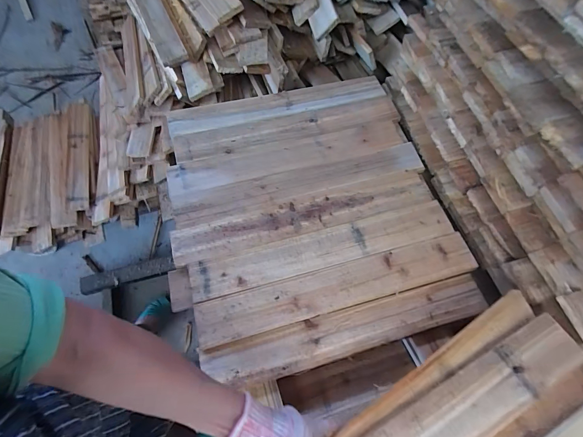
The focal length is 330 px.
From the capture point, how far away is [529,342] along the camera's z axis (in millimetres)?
461

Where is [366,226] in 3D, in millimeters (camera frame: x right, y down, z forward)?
(141, 15, 613)

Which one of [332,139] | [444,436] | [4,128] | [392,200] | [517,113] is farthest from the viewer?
[4,128]

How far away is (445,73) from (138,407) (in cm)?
75.0

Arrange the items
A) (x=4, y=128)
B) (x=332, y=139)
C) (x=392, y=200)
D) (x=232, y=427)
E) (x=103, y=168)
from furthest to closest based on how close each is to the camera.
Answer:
(x=4, y=128), (x=103, y=168), (x=332, y=139), (x=392, y=200), (x=232, y=427)

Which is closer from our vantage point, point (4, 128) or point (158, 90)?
point (158, 90)

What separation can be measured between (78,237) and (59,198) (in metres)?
0.156

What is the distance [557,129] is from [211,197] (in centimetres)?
55.1

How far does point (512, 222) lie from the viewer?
0.535 meters

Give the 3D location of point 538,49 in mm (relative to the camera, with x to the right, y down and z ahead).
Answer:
(337, -230, 446)

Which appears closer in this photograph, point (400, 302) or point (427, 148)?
point (400, 302)

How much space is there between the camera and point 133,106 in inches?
39.39

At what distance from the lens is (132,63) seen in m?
1.082

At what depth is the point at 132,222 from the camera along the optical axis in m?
1.185

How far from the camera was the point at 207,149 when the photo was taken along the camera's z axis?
68.2cm

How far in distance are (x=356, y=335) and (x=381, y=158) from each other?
0.358 m

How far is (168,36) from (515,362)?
1.098 m

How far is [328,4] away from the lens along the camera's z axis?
33.75 inches

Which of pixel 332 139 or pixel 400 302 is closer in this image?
pixel 400 302

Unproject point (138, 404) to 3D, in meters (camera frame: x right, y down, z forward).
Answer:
(-0.157, 0.192, 0.338)

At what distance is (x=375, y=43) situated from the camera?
99.0 centimetres

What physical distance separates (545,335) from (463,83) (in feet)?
1.385

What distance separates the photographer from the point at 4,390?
10.05 inches
